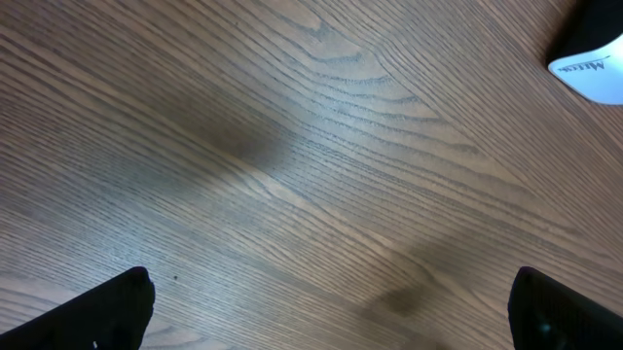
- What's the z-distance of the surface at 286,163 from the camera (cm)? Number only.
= 26.0
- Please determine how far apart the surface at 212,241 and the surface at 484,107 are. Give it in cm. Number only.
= 26.8
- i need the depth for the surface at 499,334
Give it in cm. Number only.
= 37.7
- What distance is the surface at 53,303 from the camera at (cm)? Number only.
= 25.2
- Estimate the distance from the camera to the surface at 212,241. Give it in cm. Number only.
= 26.5
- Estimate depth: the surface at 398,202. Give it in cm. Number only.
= 29.3
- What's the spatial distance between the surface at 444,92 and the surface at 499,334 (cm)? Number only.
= 30.5
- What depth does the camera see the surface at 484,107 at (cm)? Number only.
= 28.5
